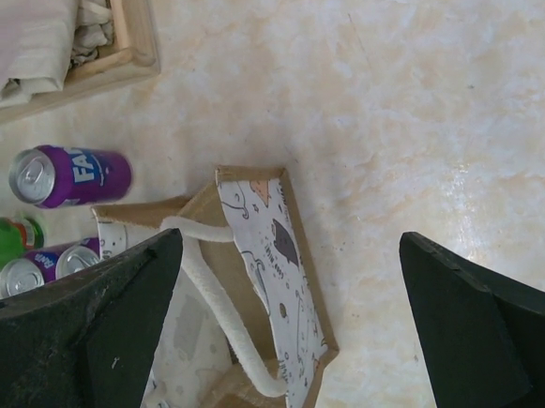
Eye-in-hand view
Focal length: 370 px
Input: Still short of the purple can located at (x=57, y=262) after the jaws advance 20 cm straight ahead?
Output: No.
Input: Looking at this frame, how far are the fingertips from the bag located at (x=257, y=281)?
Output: Around 13.5 cm.
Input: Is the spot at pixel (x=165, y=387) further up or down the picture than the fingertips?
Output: Down.
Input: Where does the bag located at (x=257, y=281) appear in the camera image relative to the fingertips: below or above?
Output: Below.
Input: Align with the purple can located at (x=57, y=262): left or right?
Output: Left.
